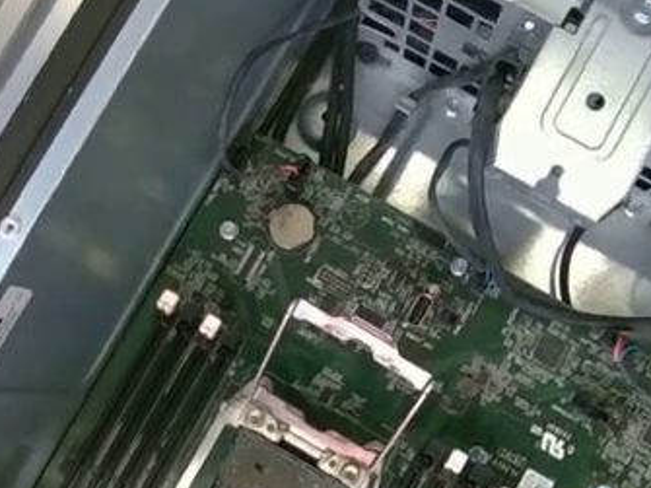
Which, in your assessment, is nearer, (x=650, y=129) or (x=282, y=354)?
(x=650, y=129)

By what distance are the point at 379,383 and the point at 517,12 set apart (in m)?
0.154

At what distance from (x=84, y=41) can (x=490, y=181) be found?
20.9 cm

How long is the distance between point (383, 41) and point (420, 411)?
0.163 metres

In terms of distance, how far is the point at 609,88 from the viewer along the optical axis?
26.3 cm

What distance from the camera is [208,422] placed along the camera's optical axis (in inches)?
12.72

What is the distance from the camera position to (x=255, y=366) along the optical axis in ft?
1.078

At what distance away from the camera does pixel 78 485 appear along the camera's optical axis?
12.59 inches

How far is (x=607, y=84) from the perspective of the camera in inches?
10.35

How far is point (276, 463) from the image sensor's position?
31.7 cm

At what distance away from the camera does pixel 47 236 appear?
20.5cm

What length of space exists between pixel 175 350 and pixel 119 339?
0.084 feet

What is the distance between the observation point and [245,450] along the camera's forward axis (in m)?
0.319

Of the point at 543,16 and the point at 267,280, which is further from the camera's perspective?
the point at 267,280

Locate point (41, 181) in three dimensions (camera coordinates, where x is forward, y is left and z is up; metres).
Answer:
(0.191, 0.069, 0.015)

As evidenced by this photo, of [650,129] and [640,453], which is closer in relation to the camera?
[650,129]

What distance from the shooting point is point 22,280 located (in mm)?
222

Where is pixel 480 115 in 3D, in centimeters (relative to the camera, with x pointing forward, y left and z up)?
(27.3, -5.4, 4.4)

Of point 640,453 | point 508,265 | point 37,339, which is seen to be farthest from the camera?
point 508,265

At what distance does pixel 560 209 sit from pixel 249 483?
0.167 meters

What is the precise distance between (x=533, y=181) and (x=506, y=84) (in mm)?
46

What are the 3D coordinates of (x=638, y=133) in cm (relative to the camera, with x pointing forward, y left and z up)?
(26.0, -10.4, 3.6)

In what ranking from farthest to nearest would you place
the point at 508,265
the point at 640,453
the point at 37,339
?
the point at 508,265
the point at 640,453
the point at 37,339
